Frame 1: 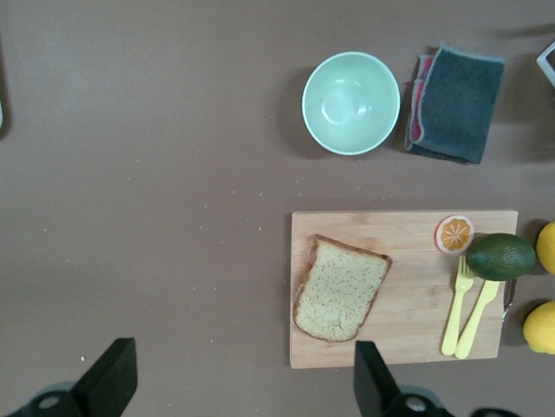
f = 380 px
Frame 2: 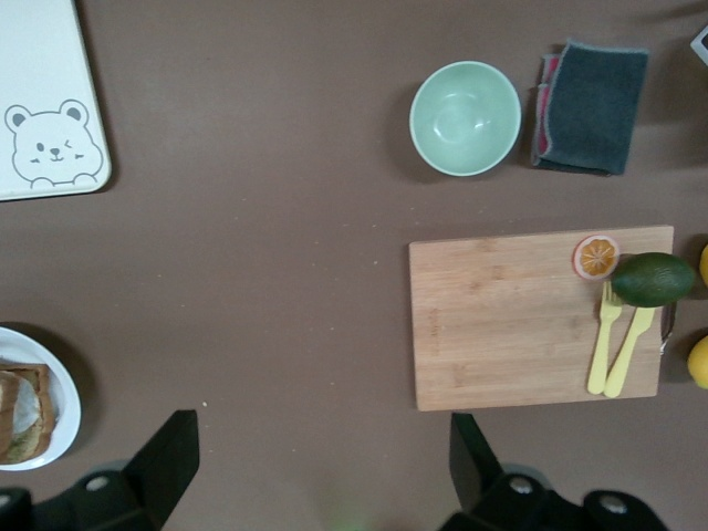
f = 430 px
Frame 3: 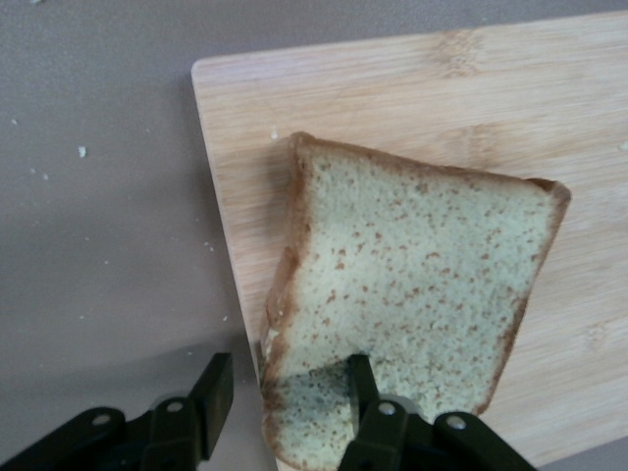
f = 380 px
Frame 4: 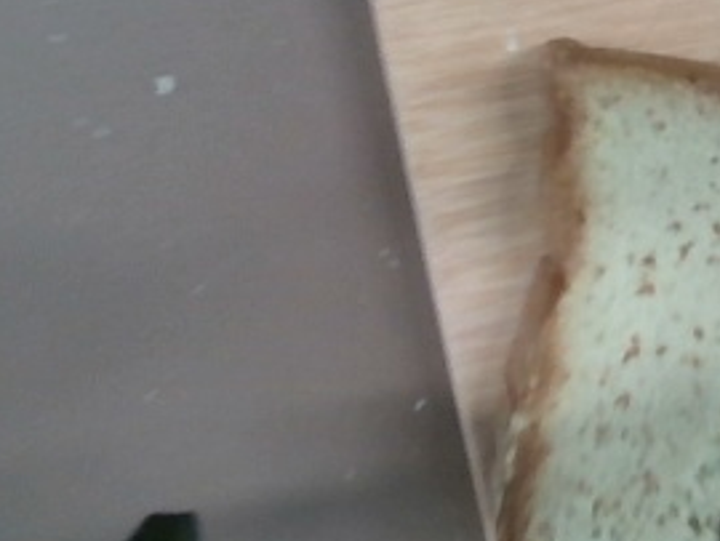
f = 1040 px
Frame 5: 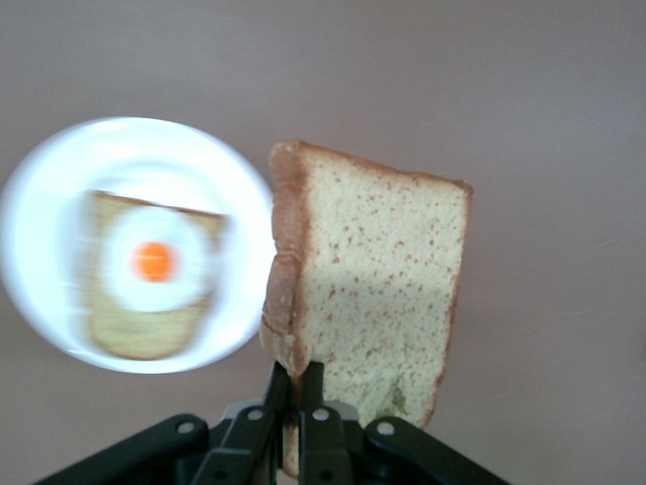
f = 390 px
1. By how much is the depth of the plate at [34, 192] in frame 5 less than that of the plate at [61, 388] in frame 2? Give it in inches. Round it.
11
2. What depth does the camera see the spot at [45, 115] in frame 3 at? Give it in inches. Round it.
5
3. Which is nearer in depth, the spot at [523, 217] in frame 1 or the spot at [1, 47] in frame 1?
spot at [1, 47] in frame 1
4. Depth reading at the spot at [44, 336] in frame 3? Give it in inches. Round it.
6
